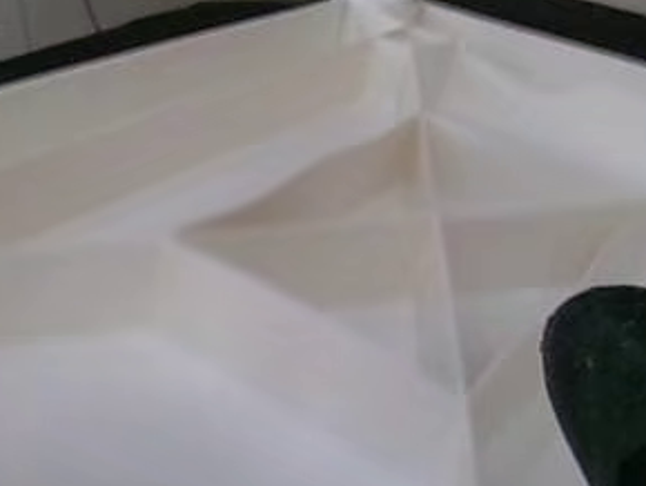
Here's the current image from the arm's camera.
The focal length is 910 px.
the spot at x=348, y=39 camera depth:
17in.
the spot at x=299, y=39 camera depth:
16in.
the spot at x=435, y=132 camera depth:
15in.
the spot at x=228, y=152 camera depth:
13in.
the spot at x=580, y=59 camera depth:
16in.
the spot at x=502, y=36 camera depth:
17in.
